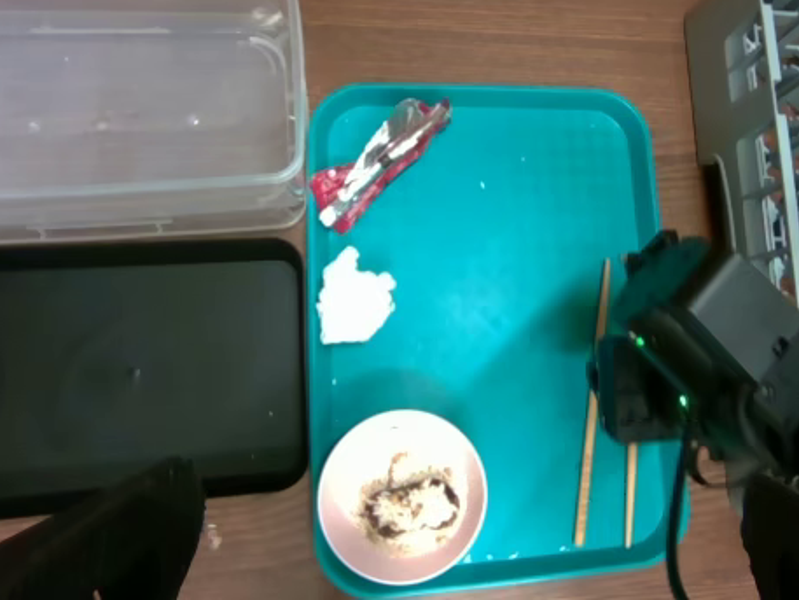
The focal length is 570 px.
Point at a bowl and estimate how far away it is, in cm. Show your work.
Pixel: (401, 431)
Endpoints: (340, 559), (464, 436)
Apparent size = √((464 - 340)² + (559 - 436)²) = 175 px
Physical size ≈ 12.1 cm
Depth = focal length · physical size / apparent size = 570 · 12.1 / 175 = 39.4 cm
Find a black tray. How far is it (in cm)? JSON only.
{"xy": [111, 354], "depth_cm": 43.1}
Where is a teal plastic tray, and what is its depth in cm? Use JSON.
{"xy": [521, 200], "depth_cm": 50.4}
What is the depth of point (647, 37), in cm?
55.5
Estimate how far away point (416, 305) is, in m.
0.475
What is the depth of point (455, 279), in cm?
48.3
